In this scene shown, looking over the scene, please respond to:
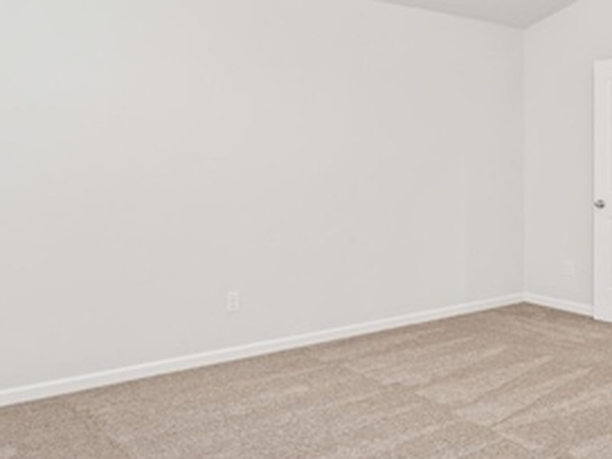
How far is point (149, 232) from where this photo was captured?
14.1 feet

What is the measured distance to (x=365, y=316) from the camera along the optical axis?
5.31m

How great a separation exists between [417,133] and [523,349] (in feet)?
5.93

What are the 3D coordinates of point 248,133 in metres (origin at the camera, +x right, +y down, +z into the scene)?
(-0.37, -0.64, 4.62)

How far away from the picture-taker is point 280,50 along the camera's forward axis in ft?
15.4

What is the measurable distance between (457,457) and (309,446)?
66 centimetres

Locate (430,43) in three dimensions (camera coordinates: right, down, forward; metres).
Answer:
(1.00, -1.49, 5.46)

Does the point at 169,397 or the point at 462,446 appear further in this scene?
the point at 169,397

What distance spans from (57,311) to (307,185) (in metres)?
1.79

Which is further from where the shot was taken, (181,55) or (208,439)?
(181,55)

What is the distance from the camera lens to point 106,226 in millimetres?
4164

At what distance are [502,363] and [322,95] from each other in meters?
2.15

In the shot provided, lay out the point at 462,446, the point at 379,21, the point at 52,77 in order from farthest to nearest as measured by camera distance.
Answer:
the point at 379,21 → the point at 52,77 → the point at 462,446

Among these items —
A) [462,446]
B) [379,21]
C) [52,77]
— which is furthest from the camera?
[379,21]

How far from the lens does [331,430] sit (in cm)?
347

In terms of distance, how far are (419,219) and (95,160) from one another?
2.56 meters

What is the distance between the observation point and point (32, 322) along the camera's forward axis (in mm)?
4009

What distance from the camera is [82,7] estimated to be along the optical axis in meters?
3.95

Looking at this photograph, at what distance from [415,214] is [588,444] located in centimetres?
259

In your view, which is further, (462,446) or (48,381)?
(48,381)

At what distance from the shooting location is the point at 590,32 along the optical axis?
5.46 metres

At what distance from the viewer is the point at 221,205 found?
15.0 feet

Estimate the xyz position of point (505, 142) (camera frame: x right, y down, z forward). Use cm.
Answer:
(174, -76, 598)
